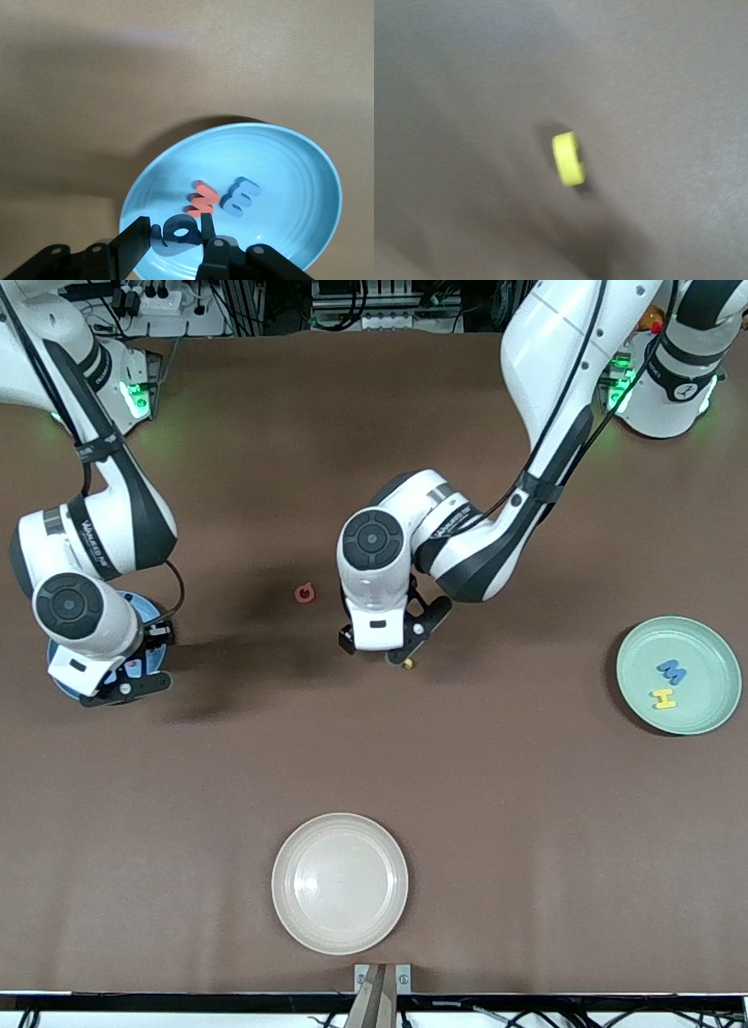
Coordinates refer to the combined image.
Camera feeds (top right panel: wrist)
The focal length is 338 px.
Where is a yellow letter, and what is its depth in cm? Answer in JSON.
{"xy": [568, 159], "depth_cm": 14.2}
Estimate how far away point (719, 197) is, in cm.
16.0
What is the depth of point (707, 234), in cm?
16.5
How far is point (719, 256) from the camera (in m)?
0.167
